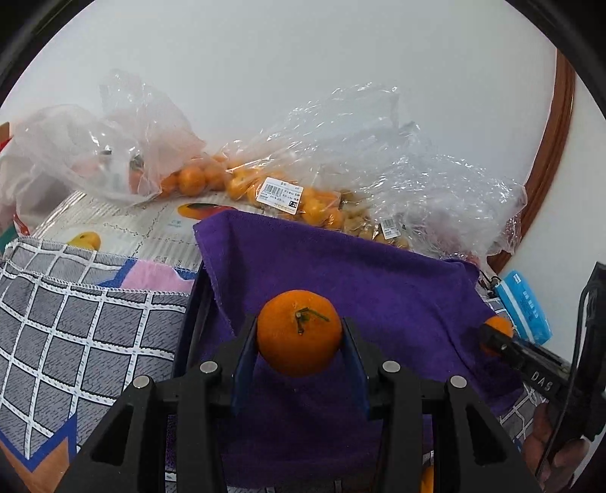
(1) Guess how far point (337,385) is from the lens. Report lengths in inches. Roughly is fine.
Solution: 6
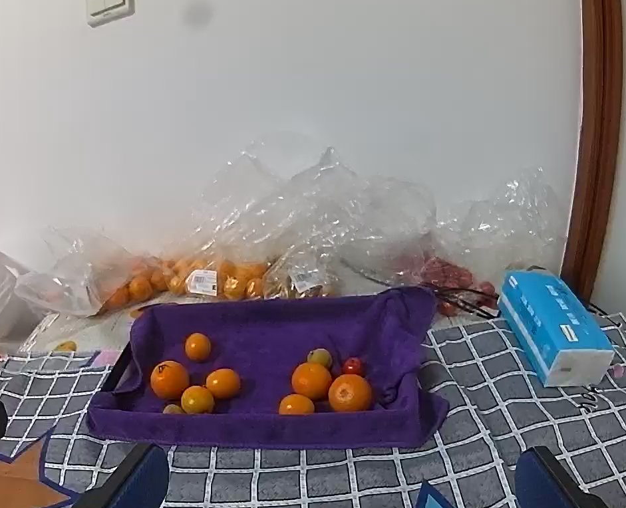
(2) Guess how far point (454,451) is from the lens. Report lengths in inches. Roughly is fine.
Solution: 12
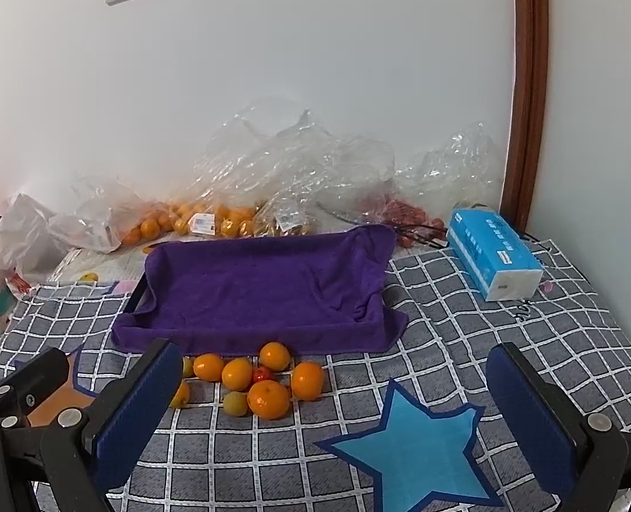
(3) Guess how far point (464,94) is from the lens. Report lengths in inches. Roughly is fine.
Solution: 24
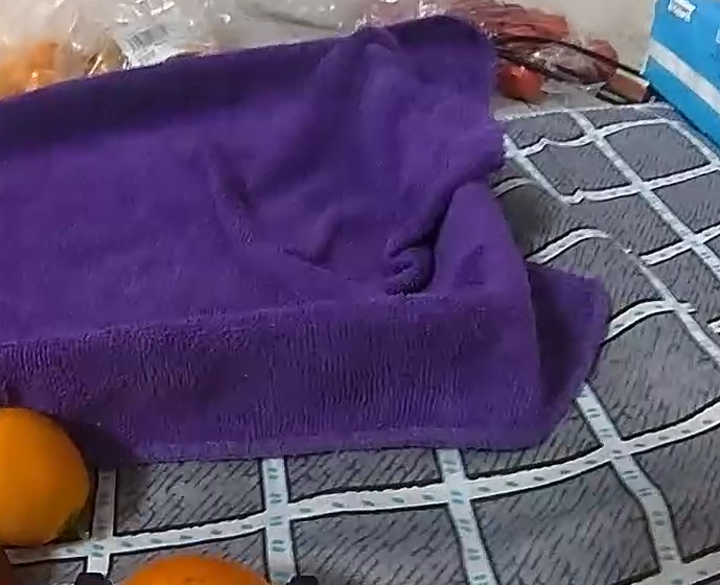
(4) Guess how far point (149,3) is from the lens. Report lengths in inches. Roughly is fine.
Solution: 13
